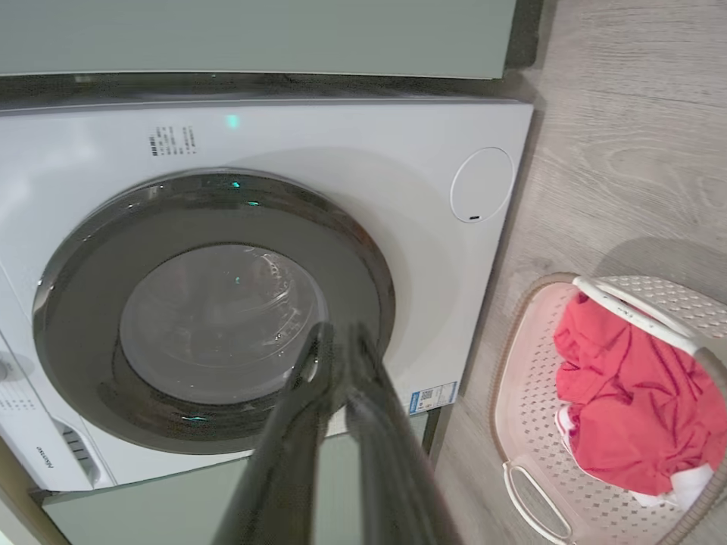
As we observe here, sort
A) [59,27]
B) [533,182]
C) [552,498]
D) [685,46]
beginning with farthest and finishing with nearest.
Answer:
1. [533,182]
2. [552,498]
3. [685,46]
4. [59,27]

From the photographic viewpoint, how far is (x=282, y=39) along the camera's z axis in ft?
1.32

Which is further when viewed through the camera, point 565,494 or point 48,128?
point 565,494

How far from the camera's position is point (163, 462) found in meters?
0.63

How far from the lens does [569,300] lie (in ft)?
1.43

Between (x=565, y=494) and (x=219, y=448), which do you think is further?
(x=219, y=448)

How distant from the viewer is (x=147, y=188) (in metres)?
0.39

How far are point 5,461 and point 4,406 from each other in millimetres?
167

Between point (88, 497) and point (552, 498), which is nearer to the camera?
point (552, 498)

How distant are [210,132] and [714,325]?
1.704 ft

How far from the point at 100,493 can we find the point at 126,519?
99 mm

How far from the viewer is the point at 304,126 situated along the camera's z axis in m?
0.44

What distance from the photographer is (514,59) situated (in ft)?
1.70

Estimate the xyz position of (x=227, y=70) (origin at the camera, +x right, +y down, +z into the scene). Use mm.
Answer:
(-151, -225, 397)

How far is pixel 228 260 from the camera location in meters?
0.50

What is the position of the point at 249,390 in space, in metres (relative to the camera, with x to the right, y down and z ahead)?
(-0.196, 0.203, 0.625)

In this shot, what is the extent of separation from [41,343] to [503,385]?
592 millimetres

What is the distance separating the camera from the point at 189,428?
583 millimetres

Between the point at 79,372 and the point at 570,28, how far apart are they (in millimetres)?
793

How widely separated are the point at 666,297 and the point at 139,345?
0.62 m

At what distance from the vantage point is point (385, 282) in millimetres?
553

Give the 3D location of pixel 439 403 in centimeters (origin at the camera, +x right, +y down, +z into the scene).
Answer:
(16.2, 28.2, 81.4)

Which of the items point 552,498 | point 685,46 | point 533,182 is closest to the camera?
point 685,46
